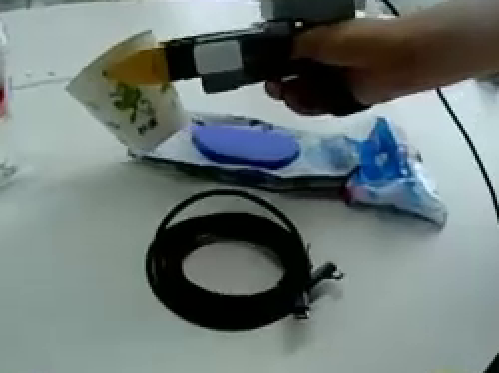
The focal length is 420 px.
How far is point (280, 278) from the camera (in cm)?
28.8
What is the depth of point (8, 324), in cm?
22.3
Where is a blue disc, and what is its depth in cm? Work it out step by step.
Position in the image: (246, 142)
Edge pixels: (194, 146), (298, 146)
Apparent size = 298 - 194 = 104 px
Real size: about 10.6 cm
Depth = focal length * real size / apparent size = 420 * 10.6 / 104 = 42.8 cm
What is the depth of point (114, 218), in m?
0.32
